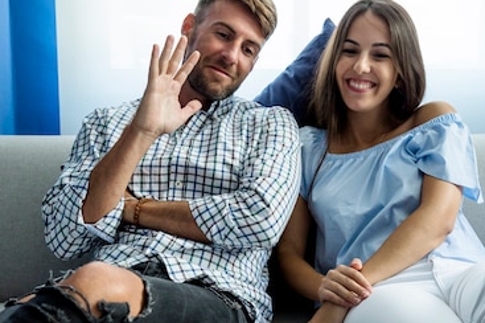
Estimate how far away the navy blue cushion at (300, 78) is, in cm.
184.4
